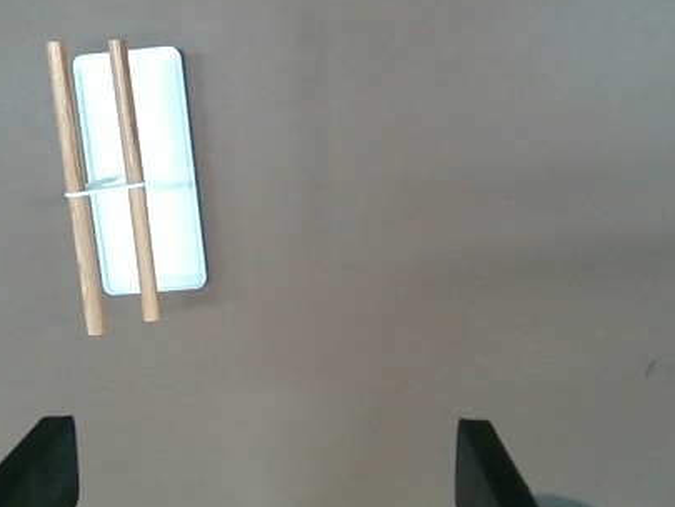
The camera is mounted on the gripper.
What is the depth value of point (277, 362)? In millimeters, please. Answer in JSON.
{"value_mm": 671}

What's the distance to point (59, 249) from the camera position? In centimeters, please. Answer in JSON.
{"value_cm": 64.7}

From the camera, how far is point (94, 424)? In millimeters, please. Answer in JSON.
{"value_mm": 683}

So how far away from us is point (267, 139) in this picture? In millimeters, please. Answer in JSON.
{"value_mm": 628}

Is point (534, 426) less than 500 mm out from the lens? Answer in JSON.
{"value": false}

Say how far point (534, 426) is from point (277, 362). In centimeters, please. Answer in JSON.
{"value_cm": 27.3}

